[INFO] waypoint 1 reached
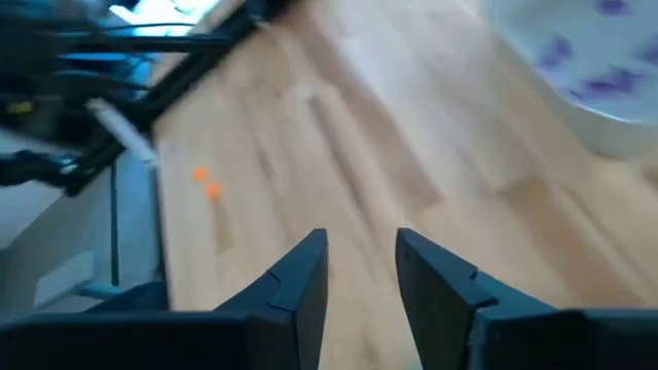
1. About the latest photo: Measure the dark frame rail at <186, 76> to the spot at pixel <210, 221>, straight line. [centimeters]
I'd say 31.0 cm.
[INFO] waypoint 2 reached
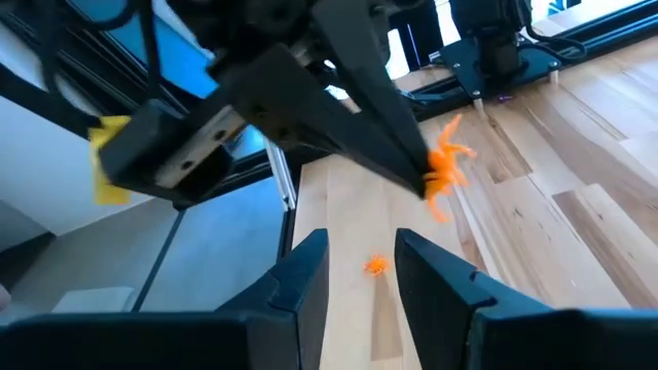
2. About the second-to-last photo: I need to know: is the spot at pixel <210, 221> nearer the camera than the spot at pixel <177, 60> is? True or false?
true
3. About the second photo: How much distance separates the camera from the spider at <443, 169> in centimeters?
About 11.7 cm.
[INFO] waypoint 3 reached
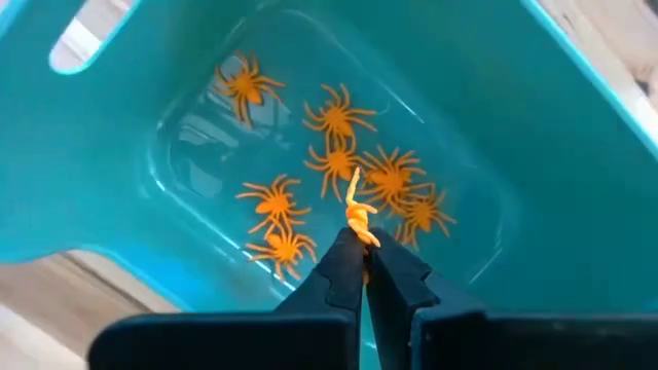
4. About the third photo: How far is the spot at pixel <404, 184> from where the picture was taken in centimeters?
Roughly 16.7 cm.
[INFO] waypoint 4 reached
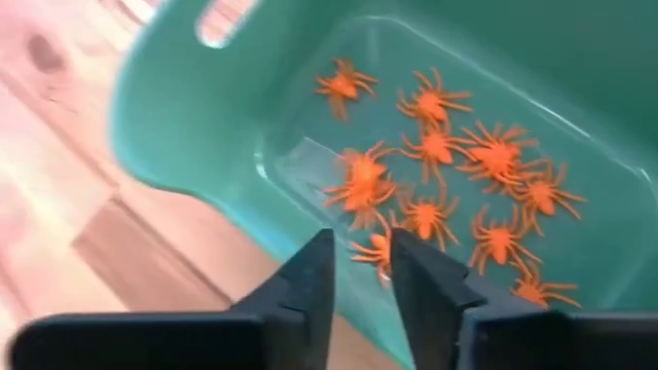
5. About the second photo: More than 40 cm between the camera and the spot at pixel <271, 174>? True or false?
true
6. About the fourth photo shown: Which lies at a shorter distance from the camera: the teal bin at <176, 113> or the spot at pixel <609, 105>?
The teal bin at <176, 113> sits closer.
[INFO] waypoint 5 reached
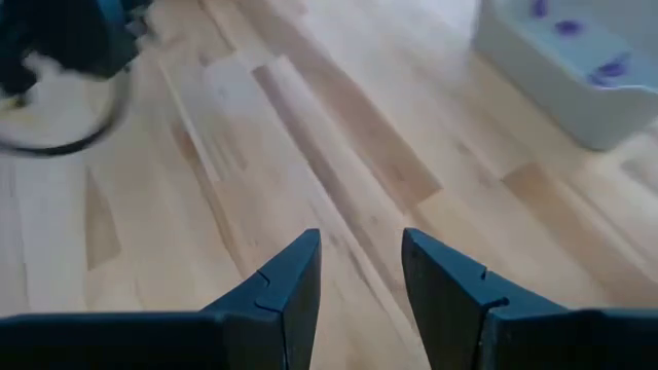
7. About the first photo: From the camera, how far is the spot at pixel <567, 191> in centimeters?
28.2 cm from the camera.
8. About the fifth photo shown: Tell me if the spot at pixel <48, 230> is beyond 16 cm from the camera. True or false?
true
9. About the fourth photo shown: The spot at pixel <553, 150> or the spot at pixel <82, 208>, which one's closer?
the spot at pixel <553, 150>
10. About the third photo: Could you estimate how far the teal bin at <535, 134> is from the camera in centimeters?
The depth is 12.8 cm.
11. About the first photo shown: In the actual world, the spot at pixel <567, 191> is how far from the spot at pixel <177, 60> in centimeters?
70.8 cm
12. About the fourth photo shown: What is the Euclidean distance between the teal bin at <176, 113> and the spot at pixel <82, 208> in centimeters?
My estimate is 12.0 cm.
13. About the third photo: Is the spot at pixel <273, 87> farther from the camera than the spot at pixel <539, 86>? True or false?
true
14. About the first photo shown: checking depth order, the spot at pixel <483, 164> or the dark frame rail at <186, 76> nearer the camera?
The nearer one is the spot at pixel <483, 164>.
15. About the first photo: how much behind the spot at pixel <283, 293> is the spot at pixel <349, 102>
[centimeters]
36.8 cm behind.
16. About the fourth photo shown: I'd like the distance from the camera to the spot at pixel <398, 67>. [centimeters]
Estimated at 16.5 cm.
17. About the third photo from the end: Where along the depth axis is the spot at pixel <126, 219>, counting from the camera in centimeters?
It's roughly 14.2 cm from the lens.
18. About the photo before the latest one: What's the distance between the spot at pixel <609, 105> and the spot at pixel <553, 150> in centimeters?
I get 2.7 cm.
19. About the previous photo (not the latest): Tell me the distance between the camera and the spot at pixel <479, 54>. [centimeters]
Estimated at 15.8 cm.
